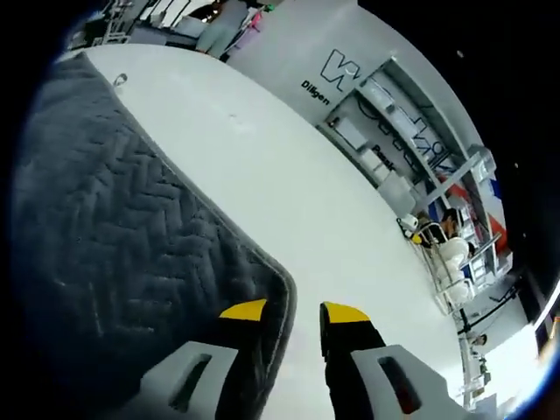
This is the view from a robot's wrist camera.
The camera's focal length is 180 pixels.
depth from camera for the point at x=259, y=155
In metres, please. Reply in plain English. Its depth is about 0.27 meters.
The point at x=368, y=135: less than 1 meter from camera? no
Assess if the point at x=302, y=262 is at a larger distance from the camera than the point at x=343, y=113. no
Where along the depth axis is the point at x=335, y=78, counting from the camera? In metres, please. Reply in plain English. 1.85 meters.
